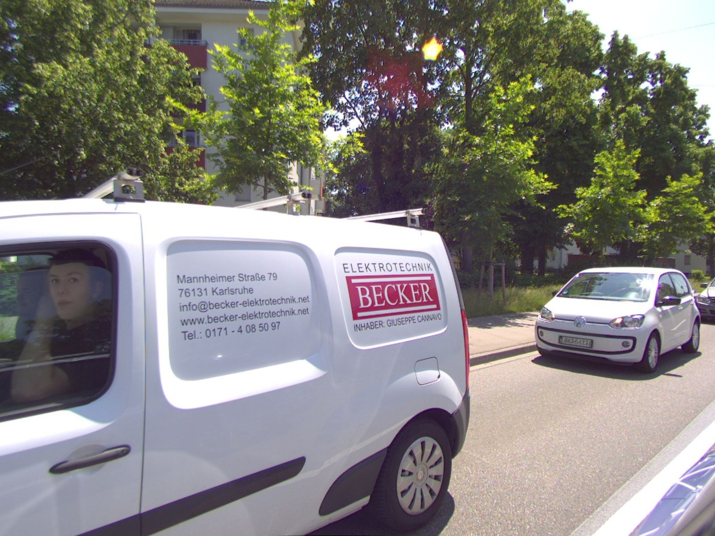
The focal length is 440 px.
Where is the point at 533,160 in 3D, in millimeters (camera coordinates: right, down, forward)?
(9315, -5532, 24067)

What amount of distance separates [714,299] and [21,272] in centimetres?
1556

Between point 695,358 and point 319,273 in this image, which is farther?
point 695,358

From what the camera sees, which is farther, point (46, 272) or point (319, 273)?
point (319, 273)

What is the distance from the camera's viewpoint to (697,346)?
26.5 feet

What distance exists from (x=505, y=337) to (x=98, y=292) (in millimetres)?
7751

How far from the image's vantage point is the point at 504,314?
11829mm

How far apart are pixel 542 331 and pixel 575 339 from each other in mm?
585

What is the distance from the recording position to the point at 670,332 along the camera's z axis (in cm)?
698

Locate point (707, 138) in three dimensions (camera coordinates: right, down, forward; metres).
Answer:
(27.24, -9.73, 36.09)

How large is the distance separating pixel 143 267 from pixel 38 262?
327mm

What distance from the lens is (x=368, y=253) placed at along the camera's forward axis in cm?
247

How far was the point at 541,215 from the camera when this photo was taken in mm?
25281

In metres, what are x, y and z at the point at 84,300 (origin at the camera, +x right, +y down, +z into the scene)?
(-1.07, 0.12, 1.68)

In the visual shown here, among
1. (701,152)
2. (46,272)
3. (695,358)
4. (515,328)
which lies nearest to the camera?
(46,272)

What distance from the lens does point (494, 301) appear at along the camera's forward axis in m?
12.7

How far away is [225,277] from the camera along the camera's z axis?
6.16 feet

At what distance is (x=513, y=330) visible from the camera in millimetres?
9300

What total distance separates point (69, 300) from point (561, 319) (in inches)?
272

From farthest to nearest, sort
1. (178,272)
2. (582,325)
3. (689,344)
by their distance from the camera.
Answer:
(689,344)
(582,325)
(178,272)

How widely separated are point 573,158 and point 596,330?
938 inches

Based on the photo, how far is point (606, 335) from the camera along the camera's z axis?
21.7 ft
